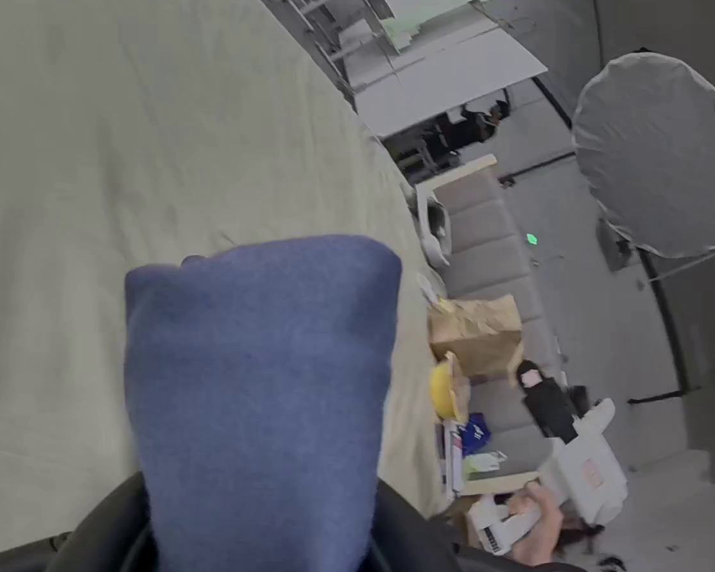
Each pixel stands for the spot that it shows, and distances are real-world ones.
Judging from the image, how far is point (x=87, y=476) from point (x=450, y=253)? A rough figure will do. 134cm
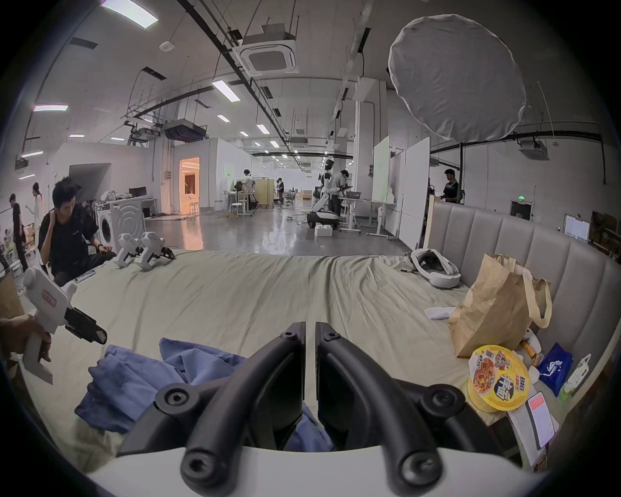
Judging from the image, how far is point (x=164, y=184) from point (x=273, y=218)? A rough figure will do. 478cm
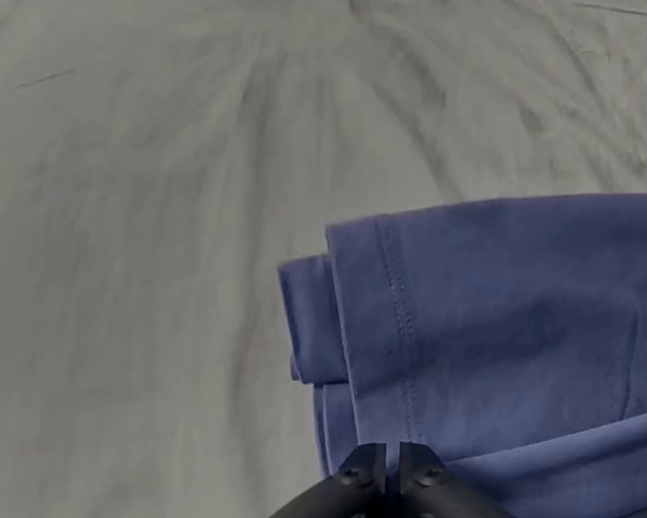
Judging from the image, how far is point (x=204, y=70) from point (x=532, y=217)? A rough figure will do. 21cm
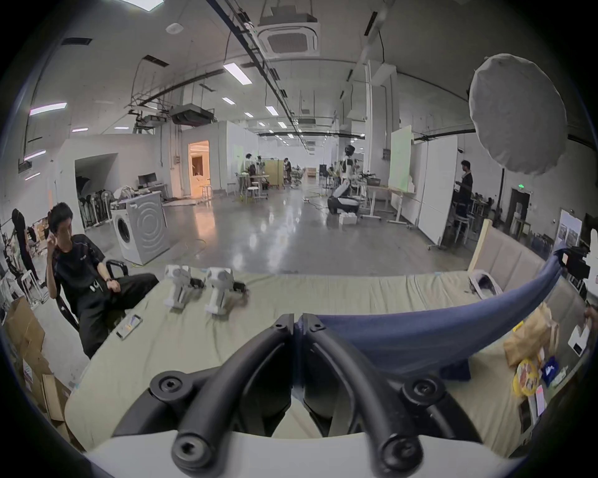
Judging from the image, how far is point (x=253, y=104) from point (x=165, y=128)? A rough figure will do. 355cm
